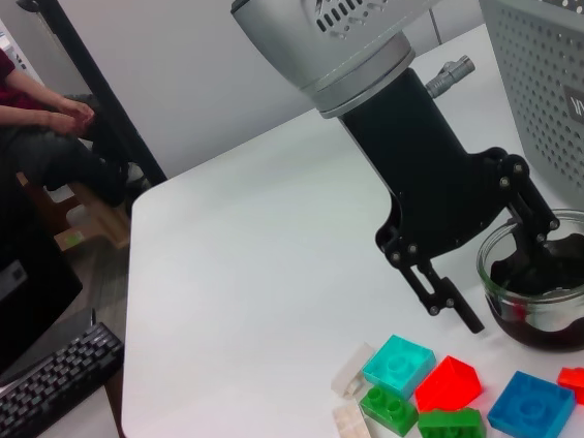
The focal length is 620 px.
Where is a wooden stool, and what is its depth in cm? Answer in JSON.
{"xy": [109, 222], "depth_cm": 222.9}
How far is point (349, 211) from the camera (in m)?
0.534
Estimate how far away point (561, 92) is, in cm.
34.4
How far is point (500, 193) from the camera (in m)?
0.315
